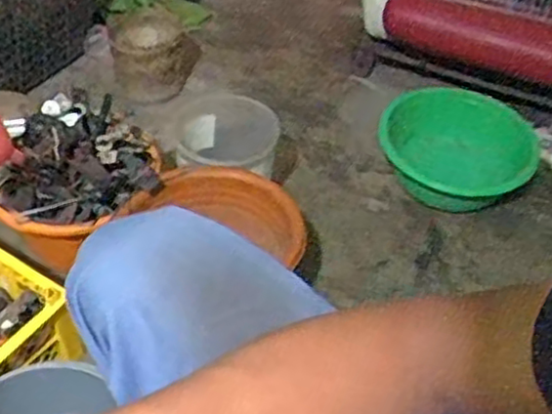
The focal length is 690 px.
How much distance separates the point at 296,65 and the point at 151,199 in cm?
66.0

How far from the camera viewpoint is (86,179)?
0.939 metres

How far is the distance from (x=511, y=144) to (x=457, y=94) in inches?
5.53

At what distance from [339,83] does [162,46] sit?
39.7 cm

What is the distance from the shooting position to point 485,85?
4.477 feet

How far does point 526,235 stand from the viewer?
1.162 m

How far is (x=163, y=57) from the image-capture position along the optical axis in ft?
4.503

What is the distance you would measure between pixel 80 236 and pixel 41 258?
17.9 cm

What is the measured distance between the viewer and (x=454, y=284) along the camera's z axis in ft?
3.685

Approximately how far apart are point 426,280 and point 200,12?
0.882 metres

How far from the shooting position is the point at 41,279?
91.1 cm

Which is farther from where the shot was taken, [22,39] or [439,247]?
[22,39]

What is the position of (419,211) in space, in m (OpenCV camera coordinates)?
(0.245, 0.008, 1.171)

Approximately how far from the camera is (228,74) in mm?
1491

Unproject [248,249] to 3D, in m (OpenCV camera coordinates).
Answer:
(-0.020, 0.031, 0.503)

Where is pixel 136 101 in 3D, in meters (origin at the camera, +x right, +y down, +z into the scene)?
(-0.287, -0.218, 1.423)

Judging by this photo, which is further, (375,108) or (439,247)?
(375,108)

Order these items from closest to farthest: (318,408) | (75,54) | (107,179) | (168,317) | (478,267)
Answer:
(318,408) → (168,317) → (107,179) → (478,267) → (75,54)

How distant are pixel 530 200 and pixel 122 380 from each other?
0.924 metres

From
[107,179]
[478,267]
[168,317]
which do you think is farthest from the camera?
[478,267]

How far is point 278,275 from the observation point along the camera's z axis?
19.84 inches

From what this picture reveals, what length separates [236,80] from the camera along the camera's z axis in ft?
4.976

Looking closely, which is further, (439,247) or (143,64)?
(143,64)
